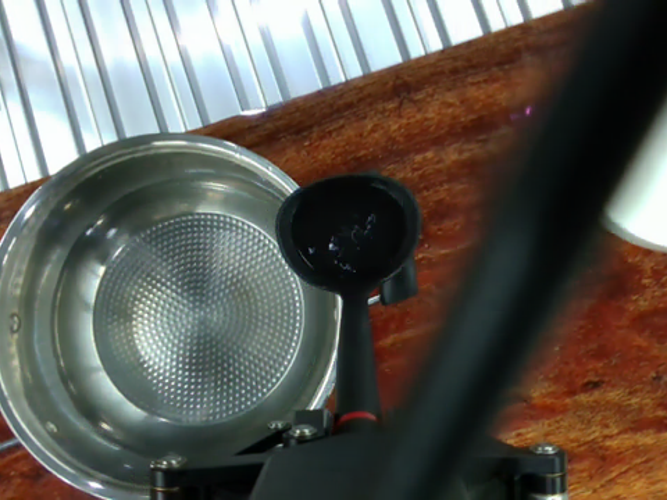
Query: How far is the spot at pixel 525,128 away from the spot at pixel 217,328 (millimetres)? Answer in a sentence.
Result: The straight-line distance between the spot at pixel 525,128 and the spot at pixel 217,328 is 338 millimeters.
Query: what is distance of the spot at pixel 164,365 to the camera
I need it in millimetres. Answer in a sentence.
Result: The z-distance from the camera to the spot at pixel 164,365 is 568 millimeters.
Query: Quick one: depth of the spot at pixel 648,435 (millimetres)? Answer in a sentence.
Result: The distance from the camera to the spot at pixel 648,435 is 540 millimeters.
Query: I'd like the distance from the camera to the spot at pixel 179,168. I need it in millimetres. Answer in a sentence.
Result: In camera coordinates, the spot at pixel 179,168 has a depth of 543 millimeters.
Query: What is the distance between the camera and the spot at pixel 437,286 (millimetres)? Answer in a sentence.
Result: The distance between the lens and the spot at pixel 437,286 is 571 millimeters.
